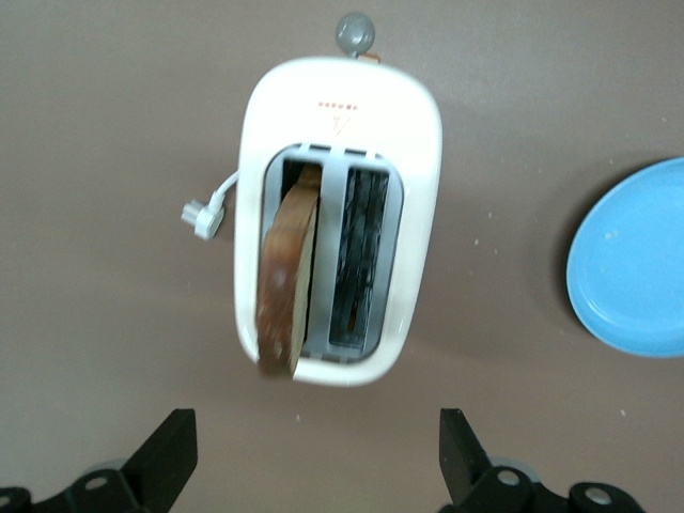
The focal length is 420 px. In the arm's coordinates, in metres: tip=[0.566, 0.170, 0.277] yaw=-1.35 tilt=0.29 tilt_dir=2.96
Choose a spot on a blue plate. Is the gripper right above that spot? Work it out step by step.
Blue plate: pixel (625, 261)
Where the gripper would land: (353, 281)
Offset right in the image ~ 0.257 m
Offset up in the image ~ -0.031 m (measured in the arm's xy plane; from this camera angle, the point appears above the landing spot)
Image right, in the arm's axes = (cos(yaw), sin(yaw)) = (cos(-1.35), sin(-1.35)) = (0.219, -0.976)
Image up, in the arm's axes = (-sin(yaw), cos(yaw)) = (0.976, 0.219)
Move = offset right * image right + offset up * image up = 0.257 * (0.219, -0.976) + (-0.031) * (0.976, 0.219) = (0.026, -0.258) m
Target = tip + move = (0.566, 0.170) + (0.026, -0.258) = (0.592, -0.088) m
Distance to move = sqrt(0.026**2 + (-0.258)**2) = 0.259 m
Lined up (within 0.02 m)? 0.259 >= 0.02, so no
